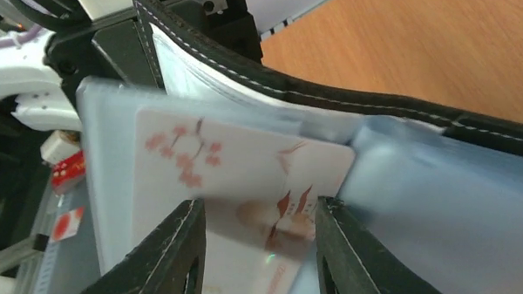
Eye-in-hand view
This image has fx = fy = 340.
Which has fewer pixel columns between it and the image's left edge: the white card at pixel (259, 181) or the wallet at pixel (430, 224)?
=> the white card
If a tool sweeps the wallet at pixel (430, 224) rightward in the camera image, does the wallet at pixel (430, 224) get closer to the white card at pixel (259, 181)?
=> no
